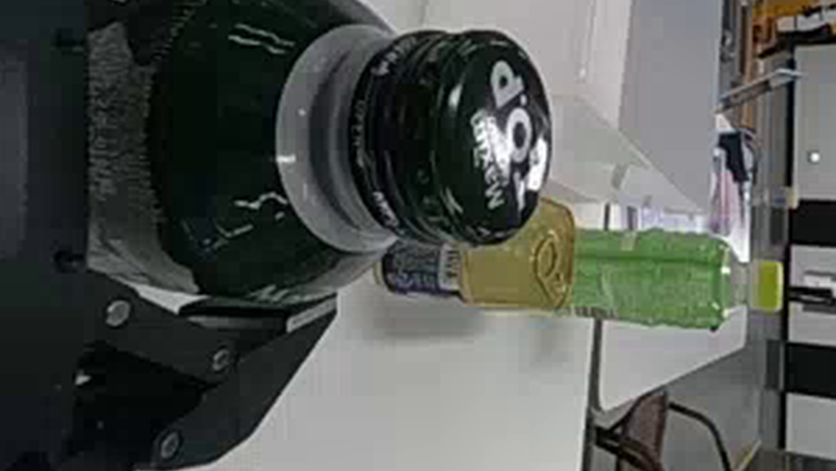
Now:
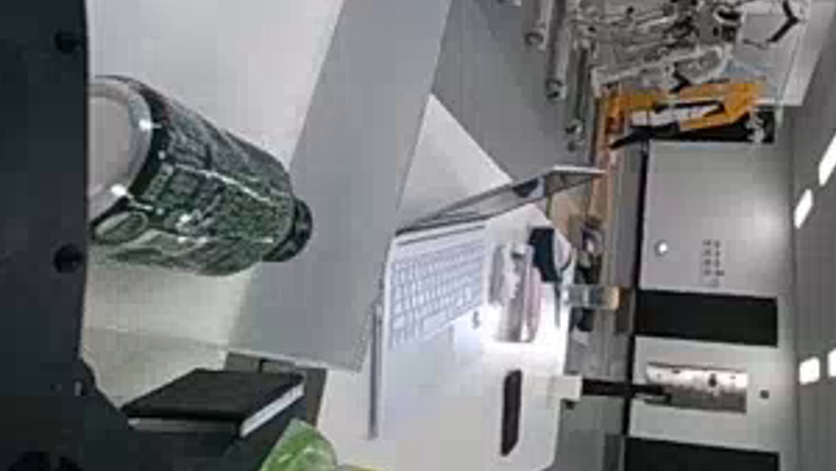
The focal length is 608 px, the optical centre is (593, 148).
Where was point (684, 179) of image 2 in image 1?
out of view
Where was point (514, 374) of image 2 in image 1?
hidden
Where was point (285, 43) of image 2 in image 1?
out of view
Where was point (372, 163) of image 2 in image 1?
[689, 69]
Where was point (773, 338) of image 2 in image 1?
out of view
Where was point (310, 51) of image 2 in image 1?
out of view
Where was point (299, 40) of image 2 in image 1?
out of view
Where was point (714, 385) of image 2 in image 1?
out of view
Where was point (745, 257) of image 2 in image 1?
out of view
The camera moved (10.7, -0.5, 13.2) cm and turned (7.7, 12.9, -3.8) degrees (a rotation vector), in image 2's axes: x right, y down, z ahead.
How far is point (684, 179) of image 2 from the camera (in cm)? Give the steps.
Same point in image 1: out of view, so can't triangulate
Depth by eye: about 772.6 cm
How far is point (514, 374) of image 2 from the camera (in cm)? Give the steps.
Same point in image 1: hidden, so can't triangulate
Depth by eye: about 123.5 cm
